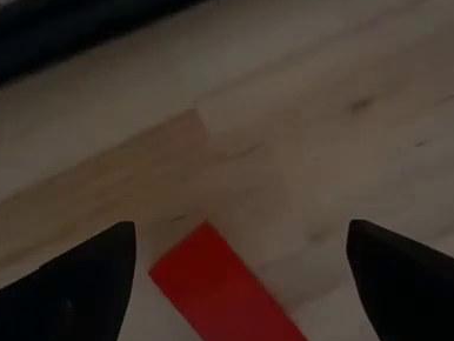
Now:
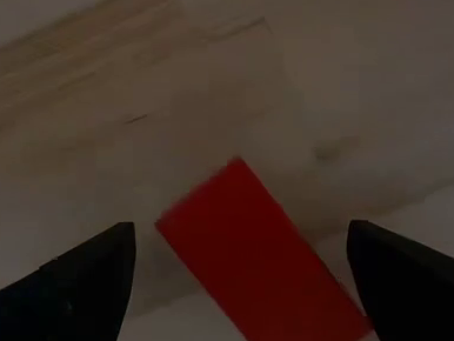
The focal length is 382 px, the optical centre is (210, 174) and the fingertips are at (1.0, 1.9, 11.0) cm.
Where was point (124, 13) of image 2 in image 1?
[164, 139]
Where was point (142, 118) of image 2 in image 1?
[181, 217]
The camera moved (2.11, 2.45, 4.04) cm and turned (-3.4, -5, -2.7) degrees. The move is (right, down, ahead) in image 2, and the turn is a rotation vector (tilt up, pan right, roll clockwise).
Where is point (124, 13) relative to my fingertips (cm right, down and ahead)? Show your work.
Match in image 1: (164, 139)
Lens distortion: small
Corrected for the turn = (164, 139) rotated by (3.4, 5, 2.7) degrees = (200, 115)
Parallax in y = 115 - 13 = 102 px
Pixels from centre = 115 - 174 = -59 px
Depth = (focal length * move down - pixels from centre * move ahead) / parallax = (382 * 2.45 - (-59) * 4.04) / 102 = (935.9 - (-238.36)) / 102 = 1174.26 / 102 = 11.5 cm
Right of the camera = (x - centre x) * depth / focal length = (124 - 210) * 11.5 / 382 = -2.6 cm
Down from the camera = (y - centre y) * depth / focal length = (13 - 174) * 11.5 / 382 = -4.8 cm
From the fingertips = (right, down, depth) - fingertips = (-2.6, -4.8, 11.5) - (1.0, 1.9, 11.0) = (-3.6, -6.7, 0.5) cm
If I closed now, would that point be between the fingertips? no
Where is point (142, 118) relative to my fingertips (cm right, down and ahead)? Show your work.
Match in image 1: (181, 217)
Lens distortion: small
Corrected for the turn = (181, 217) rotated by (3.4, 5, 2.7) degrees = (213, 193)
Parallax in y = 193 - 118 = 75 px
Pixels from centre = 193 - 174 = 19 px
Depth = (focal length * move down - pixels from centre * move ahead) / parallax = (382 * 2.45 - 19 * 4.04) / 75 = (935.9 - 76.76) / 75 = 859.14 / 75 = 11.5 cm
Right of the camera = (x - centre x) * depth / focal length = (142 - 210) * 11.5 / 382 = -2.0 cm
Down from the camera = (y - centre y) * depth / focal length = (118 - 174) * 11.5 / 382 = -1.7 cm
From the fingertips = (right, down, depth) - fingertips = (-2.0, -1.7, 11.5) - (1.0, 1.9, 11.0) = (-3.0, -3.6, 0.5) cm
If I closed now, would that point be between the fingertips? no
